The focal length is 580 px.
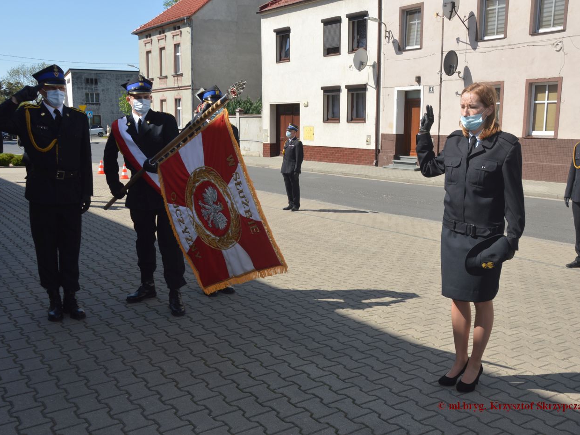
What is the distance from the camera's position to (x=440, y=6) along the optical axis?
73.2ft

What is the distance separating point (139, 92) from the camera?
5.37 metres

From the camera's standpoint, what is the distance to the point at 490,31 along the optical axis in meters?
21.0

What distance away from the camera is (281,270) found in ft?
19.0

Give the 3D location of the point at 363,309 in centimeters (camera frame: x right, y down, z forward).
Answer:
(73, 91, 571)

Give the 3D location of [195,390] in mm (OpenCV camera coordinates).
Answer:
(-639, 1168, 3874)

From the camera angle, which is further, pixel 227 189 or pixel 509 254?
pixel 227 189

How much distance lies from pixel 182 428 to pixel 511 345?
2.83m

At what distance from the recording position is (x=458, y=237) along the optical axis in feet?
12.5

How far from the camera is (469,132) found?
3.87 metres

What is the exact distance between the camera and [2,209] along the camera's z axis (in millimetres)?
11887

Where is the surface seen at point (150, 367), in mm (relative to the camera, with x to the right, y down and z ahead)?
(-1032, 1108, 4257)

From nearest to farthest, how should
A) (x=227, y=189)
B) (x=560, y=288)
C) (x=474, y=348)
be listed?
(x=474, y=348) → (x=227, y=189) → (x=560, y=288)

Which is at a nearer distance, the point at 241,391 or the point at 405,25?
the point at 241,391

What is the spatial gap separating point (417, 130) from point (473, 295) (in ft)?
71.6

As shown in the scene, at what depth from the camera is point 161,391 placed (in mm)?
3846

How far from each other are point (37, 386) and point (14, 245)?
518 centimetres

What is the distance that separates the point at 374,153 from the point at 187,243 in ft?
69.1

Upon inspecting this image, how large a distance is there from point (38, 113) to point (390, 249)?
18.0 feet

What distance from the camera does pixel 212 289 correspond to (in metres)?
5.42

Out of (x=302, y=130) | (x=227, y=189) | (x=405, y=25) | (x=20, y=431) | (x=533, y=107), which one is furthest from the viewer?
(x=302, y=130)

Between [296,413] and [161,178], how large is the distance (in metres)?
2.61

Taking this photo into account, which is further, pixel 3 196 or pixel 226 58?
pixel 226 58
